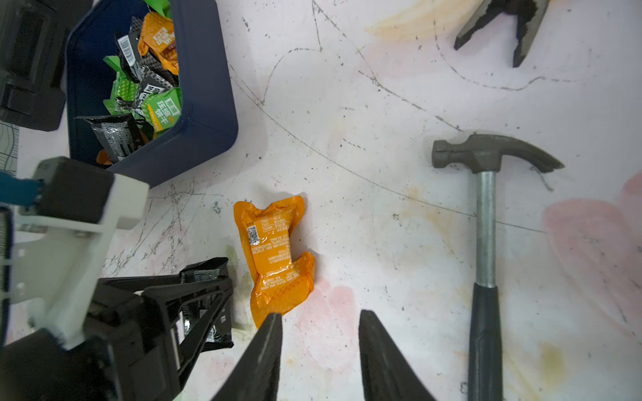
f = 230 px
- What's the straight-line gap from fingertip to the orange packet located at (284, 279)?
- around 9 cm
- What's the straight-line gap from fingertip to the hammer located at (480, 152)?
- around 13 cm
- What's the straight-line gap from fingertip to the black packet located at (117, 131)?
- around 27 cm
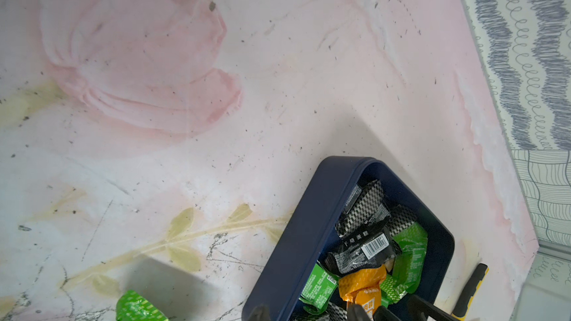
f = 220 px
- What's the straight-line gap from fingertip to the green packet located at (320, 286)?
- around 13 cm
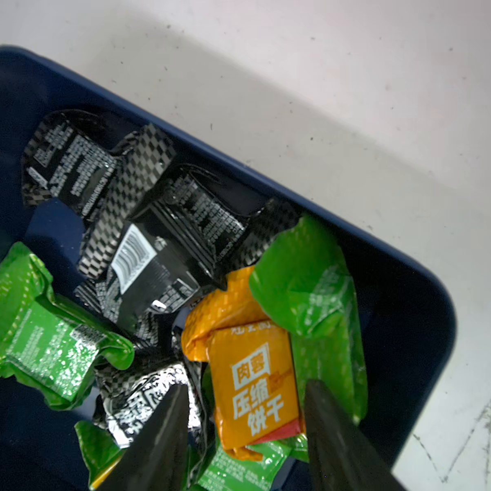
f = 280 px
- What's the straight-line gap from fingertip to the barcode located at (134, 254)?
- around 7 cm
